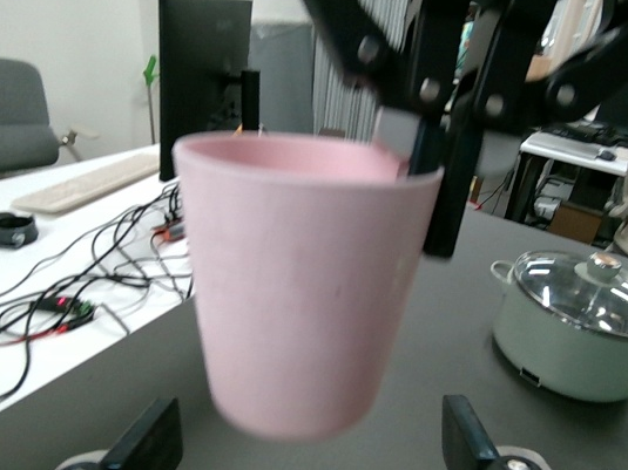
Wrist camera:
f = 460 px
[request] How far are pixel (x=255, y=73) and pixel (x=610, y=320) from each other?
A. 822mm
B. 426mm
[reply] A
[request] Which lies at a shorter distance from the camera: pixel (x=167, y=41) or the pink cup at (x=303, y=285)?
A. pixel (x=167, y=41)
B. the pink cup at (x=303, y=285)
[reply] B
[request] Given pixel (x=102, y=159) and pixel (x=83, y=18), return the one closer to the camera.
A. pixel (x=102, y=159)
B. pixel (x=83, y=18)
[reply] A
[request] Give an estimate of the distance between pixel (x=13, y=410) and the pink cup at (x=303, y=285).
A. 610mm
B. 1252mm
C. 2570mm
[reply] A
